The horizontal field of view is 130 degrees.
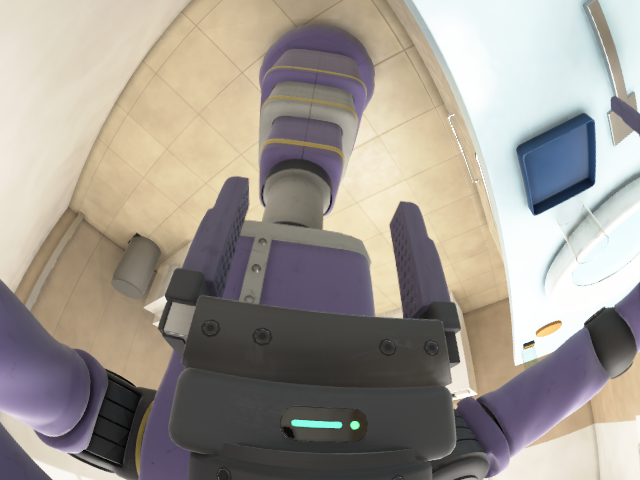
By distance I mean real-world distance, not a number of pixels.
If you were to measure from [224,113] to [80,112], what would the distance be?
2.140 ft

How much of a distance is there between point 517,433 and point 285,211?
1.222 feet

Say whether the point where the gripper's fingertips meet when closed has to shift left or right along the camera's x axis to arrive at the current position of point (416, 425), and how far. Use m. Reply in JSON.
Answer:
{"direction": "right", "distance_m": 0.021}

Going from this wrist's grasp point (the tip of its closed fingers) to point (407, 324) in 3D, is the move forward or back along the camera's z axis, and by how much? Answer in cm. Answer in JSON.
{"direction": "back", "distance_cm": 5.7}

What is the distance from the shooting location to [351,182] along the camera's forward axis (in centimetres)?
143.6

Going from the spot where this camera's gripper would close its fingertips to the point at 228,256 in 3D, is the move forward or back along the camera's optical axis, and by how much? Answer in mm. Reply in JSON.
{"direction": "back", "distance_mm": 29}

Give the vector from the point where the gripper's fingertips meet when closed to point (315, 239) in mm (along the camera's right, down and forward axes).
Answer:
(-6, 17, 177)

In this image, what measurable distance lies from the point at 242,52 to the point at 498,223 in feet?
3.600

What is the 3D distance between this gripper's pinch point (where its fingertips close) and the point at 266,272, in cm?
15.6

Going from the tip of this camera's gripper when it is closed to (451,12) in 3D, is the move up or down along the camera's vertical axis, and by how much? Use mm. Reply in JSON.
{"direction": "up", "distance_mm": 200}

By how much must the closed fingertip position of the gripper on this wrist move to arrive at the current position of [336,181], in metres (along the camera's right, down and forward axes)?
(0.027, -0.082, 0.343)

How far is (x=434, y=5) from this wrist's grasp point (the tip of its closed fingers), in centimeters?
23.5

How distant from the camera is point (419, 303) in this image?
93 millimetres

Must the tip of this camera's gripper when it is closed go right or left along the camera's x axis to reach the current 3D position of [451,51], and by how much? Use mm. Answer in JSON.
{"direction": "right", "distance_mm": 131}

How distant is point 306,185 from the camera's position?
42.1cm

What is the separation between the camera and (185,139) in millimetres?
1252

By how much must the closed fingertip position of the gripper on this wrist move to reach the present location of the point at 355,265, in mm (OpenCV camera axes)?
(36, 45, 165)

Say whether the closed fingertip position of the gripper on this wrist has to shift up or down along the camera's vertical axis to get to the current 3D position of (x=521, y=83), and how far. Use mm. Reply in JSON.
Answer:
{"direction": "up", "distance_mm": 159}

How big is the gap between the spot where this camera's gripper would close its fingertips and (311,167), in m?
0.318

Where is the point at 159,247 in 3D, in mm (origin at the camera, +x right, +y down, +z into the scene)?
(-1236, 58, 1927)
